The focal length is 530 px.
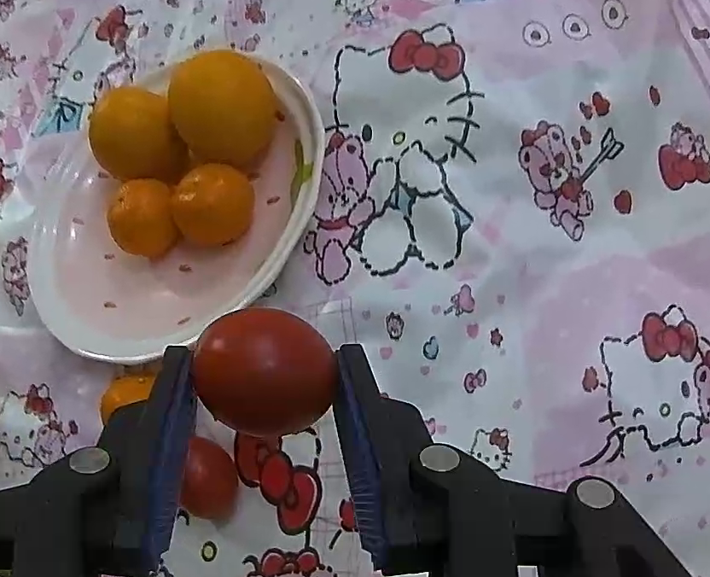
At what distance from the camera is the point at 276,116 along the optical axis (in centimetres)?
27.5

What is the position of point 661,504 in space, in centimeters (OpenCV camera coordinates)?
(11.4, 8.0, 15.7)

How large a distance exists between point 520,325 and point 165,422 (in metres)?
0.156

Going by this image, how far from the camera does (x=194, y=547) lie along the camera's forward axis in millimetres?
213

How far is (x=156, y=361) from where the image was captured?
0.245m

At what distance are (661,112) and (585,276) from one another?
0.086 m

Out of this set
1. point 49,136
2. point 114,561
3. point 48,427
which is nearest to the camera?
point 114,561

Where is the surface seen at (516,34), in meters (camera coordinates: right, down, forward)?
(0.086, -0.123, 0.235)

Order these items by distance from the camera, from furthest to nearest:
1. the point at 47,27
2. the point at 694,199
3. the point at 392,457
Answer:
the point at 47,27, the point at 694,199, the point at 392,457

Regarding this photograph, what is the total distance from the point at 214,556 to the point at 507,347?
0.152m

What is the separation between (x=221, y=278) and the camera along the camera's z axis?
261mm

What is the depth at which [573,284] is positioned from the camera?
8.05 inches

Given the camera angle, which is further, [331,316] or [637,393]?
[331,316]

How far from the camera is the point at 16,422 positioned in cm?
26.5

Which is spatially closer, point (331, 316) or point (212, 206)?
point (331, 316)

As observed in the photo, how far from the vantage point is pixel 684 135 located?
198 millimetres

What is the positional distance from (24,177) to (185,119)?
6.72 inches

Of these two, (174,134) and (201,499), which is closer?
(201,499)

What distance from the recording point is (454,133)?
9.06 inches

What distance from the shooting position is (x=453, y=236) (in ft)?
0.717

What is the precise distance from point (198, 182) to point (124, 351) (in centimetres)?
9.2

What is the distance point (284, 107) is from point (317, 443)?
6.80 inches

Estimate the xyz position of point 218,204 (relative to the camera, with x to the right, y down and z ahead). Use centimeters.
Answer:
(-6.6, -4.0, 24.6)
